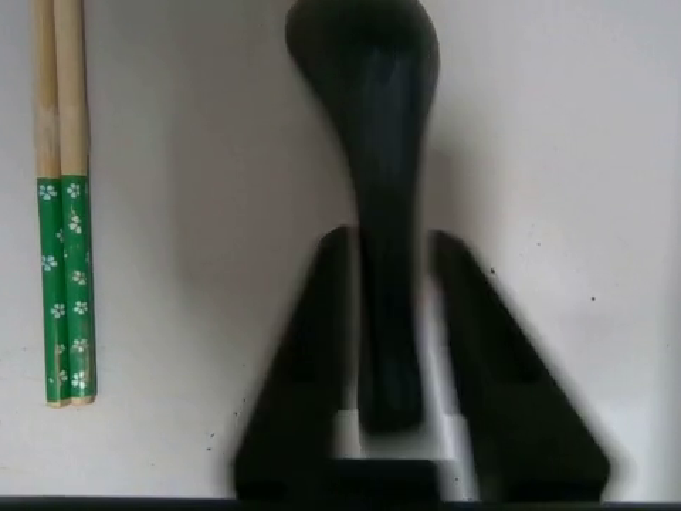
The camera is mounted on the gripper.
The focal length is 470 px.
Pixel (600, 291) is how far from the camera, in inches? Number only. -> 6.6
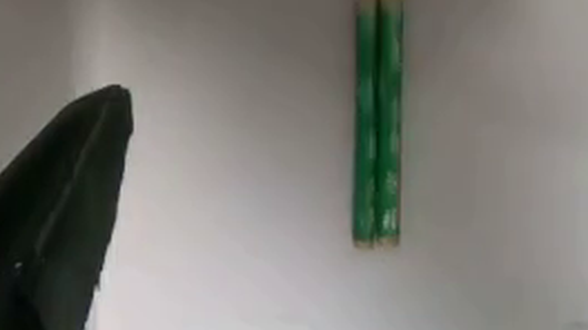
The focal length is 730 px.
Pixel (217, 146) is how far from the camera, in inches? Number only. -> 8.9
